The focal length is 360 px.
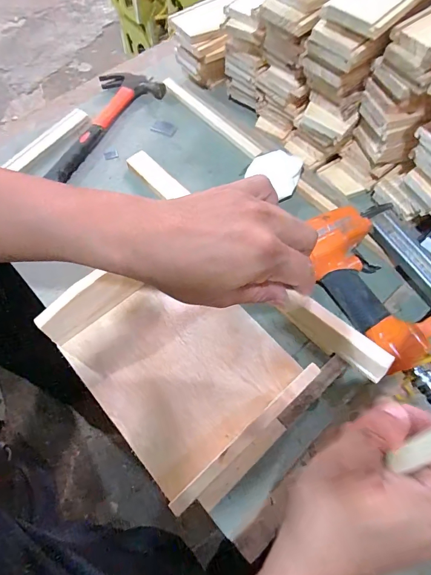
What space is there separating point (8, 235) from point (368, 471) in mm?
273

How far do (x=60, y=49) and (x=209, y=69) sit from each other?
1.198 m

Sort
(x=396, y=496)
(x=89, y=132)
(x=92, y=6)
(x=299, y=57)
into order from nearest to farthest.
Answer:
(x=396, y=496) → (x=299, y=57) → (x=89, y=132) → (x=92, y=6)

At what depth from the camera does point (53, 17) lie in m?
1.550

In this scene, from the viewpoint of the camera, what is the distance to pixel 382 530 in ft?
0.638

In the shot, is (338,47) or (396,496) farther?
(338,47)

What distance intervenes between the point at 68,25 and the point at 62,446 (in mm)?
1646

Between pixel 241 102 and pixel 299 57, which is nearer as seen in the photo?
pixel 299 57

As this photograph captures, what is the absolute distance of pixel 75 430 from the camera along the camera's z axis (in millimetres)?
831

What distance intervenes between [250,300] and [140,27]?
4.042 feet

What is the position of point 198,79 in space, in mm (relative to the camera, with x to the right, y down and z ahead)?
(-28, -340, 594)

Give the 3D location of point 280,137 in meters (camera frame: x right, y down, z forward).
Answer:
(0.101, -0.232, 0.564)

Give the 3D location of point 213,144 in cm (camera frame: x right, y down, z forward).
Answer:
(-0.3, -22.1, 56.0)

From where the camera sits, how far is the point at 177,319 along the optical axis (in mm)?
431

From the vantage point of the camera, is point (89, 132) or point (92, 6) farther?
point (92, 6)

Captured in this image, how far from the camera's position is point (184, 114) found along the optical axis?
1.948 ft

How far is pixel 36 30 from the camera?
150.5 cm

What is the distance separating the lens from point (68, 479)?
777mm

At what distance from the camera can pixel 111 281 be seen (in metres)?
0.400

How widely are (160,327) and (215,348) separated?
0.224ft

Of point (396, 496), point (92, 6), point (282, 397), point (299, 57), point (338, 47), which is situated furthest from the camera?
point (92, 6)

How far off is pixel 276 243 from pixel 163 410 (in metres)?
0.238

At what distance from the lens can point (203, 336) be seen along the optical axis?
0.423m
